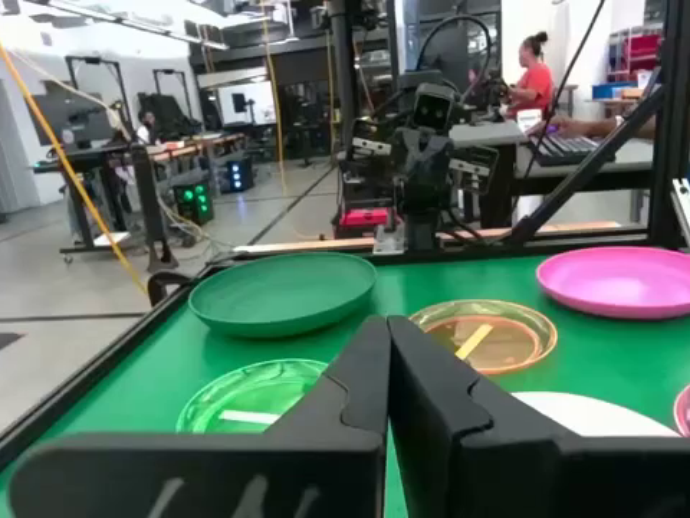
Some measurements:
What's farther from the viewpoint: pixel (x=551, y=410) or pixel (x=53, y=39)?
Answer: pixel (x=53, y=39)
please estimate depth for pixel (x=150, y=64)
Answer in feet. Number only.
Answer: 16.6
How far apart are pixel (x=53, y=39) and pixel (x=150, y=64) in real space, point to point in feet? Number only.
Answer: 3.0
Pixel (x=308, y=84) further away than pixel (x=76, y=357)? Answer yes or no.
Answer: Yes.
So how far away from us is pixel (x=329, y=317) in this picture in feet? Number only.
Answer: 1.8
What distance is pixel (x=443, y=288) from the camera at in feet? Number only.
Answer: 2.1
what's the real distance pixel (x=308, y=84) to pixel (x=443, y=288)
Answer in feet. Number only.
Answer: 14.1
